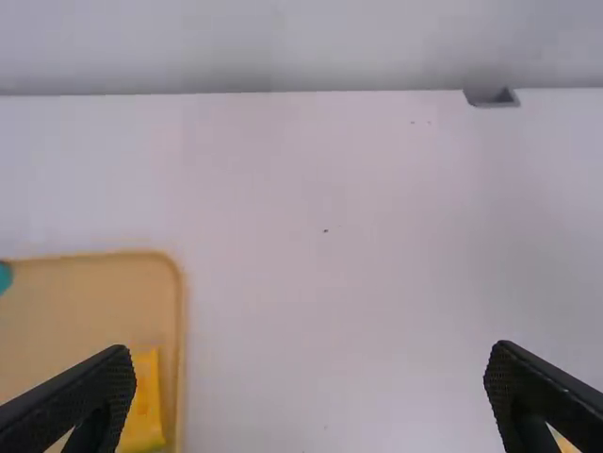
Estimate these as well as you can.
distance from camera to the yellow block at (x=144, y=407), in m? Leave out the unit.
0.226

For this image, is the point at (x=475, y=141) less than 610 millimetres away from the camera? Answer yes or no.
yes

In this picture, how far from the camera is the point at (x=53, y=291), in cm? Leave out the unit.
27.7

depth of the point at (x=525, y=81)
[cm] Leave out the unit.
47.7

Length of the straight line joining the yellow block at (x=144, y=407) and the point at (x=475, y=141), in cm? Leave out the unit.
39.4

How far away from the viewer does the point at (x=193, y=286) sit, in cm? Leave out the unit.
29.1

